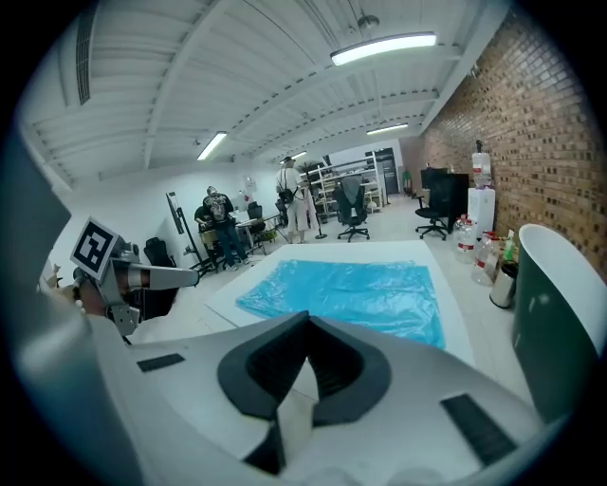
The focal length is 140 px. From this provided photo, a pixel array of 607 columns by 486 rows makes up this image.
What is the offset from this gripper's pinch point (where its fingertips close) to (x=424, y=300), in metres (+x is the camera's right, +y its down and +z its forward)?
(0.302, 0.096, 0.172)

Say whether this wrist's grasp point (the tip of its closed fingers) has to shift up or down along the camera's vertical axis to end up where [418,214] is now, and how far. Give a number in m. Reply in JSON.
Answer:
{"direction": "up", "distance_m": 0.495}

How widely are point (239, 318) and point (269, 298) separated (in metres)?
0.115

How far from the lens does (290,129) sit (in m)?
3.176

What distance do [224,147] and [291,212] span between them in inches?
97.16

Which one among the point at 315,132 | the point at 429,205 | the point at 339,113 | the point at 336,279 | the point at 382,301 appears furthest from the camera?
the point at 315,132

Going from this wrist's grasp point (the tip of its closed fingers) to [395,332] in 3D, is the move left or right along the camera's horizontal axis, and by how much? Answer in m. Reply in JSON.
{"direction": "right", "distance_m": 0.193}

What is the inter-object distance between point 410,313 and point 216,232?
2980mm

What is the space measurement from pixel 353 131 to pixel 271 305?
207.20 inches

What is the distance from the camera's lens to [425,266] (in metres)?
0.388

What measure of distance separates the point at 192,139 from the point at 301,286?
3659 millimetres

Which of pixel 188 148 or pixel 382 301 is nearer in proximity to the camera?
pixel 382 301

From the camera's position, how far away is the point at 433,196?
6.246ft

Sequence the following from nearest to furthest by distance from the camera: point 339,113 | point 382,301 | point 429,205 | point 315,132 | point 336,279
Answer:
point 382,301 < point 336,279 < point 429,205 < point 339,113 < point 315,132

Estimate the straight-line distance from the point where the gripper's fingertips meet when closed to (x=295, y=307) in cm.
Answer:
31.5

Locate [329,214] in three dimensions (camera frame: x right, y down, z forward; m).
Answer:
(0.864, -0.965, 5.063)

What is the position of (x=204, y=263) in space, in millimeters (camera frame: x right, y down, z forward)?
(-2585, 580, 3167)

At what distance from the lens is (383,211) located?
13.856 ft

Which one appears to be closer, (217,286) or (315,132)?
(217,286)

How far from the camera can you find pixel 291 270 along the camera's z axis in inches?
23.59

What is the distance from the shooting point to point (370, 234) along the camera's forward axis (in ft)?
8.812

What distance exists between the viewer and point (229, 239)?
8.658 ft

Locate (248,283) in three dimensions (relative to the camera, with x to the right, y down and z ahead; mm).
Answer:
(-243, 180, 562)

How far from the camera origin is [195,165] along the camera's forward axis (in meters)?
2.953

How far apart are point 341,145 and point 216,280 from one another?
17.249 feet

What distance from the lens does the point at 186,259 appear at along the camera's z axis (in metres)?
2.844
